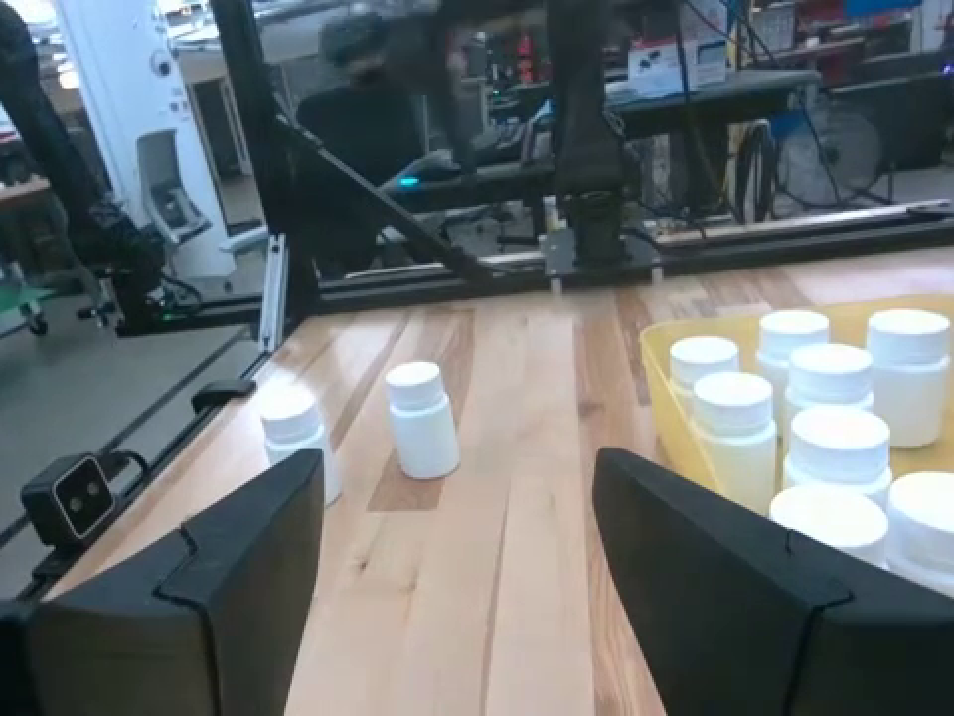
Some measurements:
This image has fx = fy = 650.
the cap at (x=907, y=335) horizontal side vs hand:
Right.
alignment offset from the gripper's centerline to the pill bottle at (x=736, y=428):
Right 15.1 centimetres / down 8.4 centimetres.
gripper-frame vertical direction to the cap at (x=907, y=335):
Down.
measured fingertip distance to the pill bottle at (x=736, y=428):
25.3 centimetres.
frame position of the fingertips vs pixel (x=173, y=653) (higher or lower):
Higher.
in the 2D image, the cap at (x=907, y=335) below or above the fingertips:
Above.
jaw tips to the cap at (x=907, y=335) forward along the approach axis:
22.7 centimetres.
